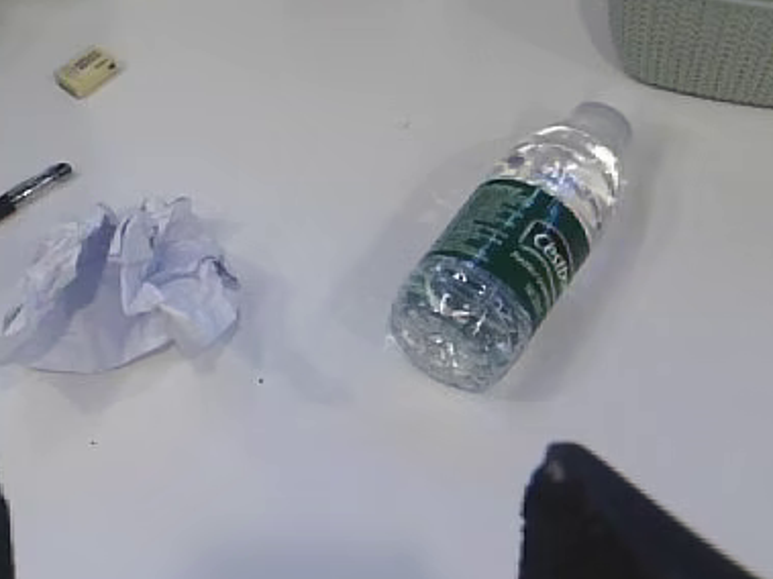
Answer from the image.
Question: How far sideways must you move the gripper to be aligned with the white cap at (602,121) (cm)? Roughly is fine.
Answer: It comes to 17 centimeters to the right.

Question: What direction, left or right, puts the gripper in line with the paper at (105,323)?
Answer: Left.

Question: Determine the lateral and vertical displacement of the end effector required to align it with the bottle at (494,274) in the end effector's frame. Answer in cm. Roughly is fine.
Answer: Go 10 centimeters to the right and 11 centimeters down.

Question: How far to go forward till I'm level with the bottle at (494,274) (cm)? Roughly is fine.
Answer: About 28 centimeters, forward only.

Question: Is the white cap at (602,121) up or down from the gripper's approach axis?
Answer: Shift down.

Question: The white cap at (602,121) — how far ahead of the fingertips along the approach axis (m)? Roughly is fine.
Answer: 0.37 meters or so.

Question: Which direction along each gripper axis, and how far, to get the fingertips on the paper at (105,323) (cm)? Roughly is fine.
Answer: In the tool frame, the offset from the fingertips to the paper at (105,323) is 7 centimeters to the left, 16 centimeters down and 35 centimeters forward.

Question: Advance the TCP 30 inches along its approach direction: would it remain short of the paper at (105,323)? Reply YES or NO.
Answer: NO

